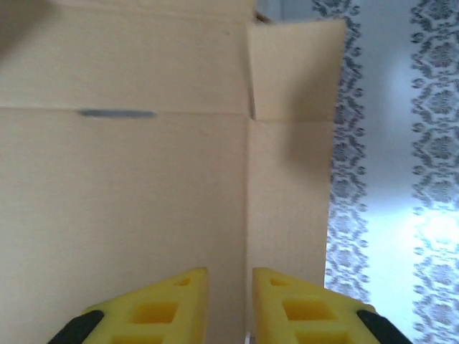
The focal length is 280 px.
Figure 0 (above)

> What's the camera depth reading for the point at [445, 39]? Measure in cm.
35.6
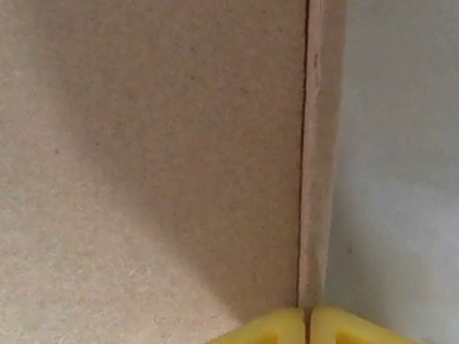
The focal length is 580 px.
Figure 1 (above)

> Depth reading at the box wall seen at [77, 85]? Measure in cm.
8.9
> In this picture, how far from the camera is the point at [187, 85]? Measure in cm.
8.7
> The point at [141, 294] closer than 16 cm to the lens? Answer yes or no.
yes
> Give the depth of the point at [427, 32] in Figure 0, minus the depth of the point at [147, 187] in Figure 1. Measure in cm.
27.0
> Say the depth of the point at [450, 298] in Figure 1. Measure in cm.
11.6
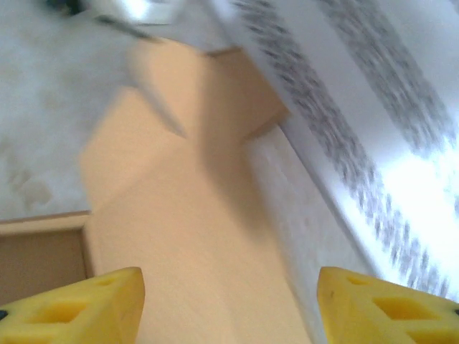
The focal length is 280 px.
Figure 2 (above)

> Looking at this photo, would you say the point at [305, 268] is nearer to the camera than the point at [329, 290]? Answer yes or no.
no
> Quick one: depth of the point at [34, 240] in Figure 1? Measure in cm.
10.1
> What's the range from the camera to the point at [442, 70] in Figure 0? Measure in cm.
36.1
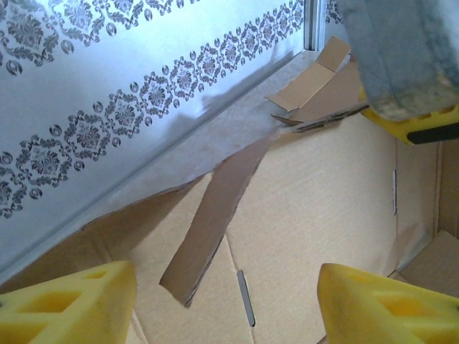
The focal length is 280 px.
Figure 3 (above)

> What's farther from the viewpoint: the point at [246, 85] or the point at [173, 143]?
point at [246, 85]
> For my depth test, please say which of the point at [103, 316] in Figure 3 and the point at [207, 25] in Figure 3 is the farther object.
point at [207, 25] in Figure 3
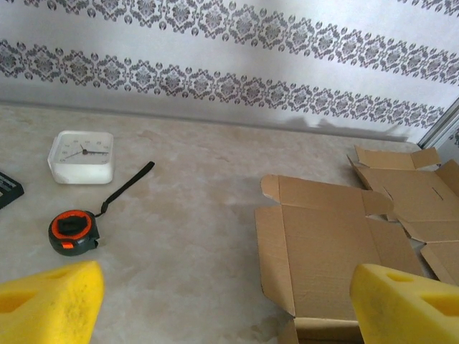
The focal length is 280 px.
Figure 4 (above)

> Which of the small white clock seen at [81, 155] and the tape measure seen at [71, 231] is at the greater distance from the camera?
small white clock
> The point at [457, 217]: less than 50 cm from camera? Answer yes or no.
no
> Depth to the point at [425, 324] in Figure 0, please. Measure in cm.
41.2
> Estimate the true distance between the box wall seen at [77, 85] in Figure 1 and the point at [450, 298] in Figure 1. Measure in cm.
8.2
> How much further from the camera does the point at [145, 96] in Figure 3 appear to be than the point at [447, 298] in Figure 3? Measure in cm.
34.3
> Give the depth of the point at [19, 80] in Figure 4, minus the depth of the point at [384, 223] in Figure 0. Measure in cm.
10.5
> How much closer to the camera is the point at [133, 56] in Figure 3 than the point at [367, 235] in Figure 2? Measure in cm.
17.3
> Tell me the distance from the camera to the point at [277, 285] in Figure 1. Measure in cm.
10.0
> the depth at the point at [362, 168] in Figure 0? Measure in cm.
43.3
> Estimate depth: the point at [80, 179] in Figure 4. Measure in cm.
42.5
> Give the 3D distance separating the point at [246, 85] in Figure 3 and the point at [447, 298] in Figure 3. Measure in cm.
54.9
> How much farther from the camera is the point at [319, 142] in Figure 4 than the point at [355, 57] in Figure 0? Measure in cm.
26.6
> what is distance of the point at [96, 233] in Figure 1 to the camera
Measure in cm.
9.9
